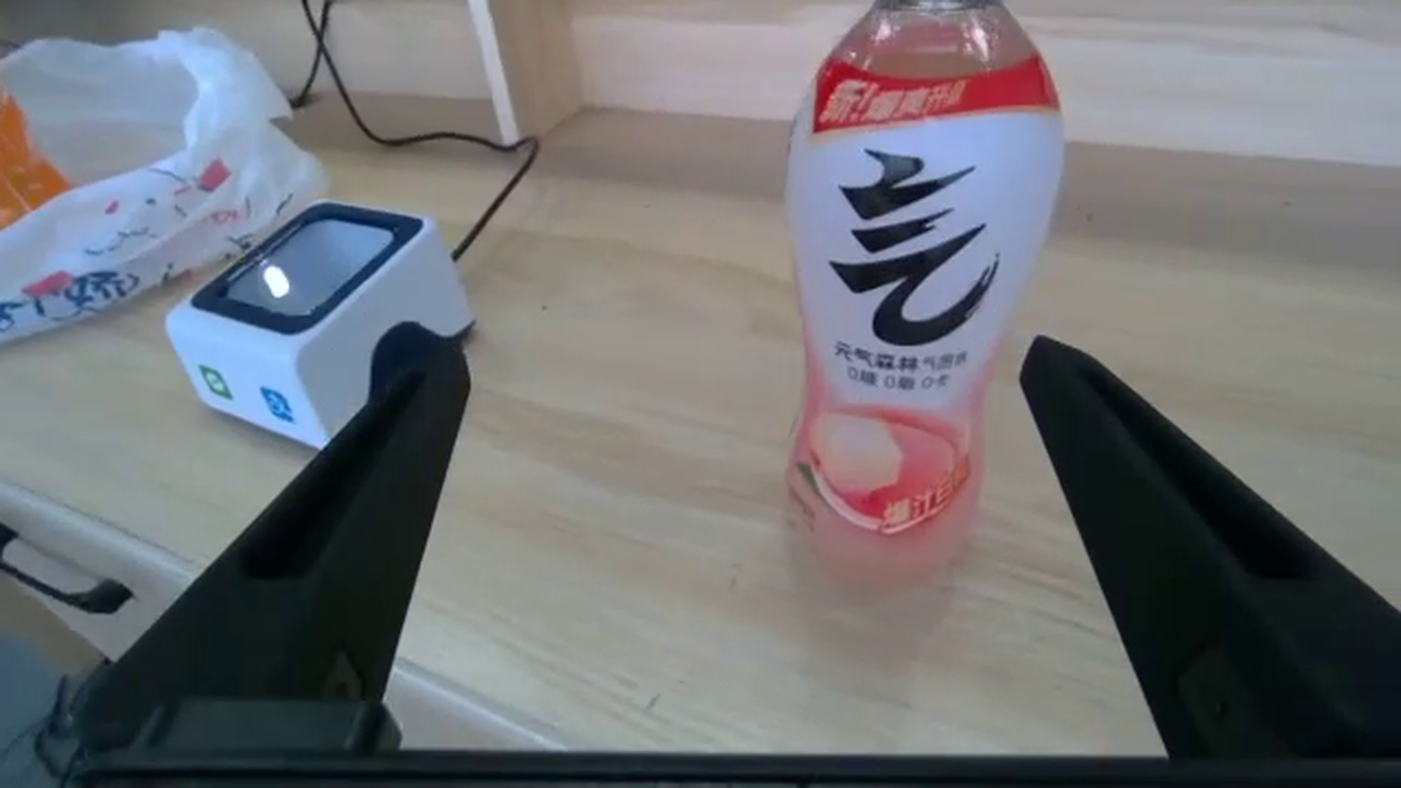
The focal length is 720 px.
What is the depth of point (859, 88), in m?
0.138
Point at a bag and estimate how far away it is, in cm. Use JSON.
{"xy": [154, 178], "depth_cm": 44.1}
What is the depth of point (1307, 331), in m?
0.336
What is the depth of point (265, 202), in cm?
48.3
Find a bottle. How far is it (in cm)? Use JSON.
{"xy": [927, 154], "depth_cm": 13.5}
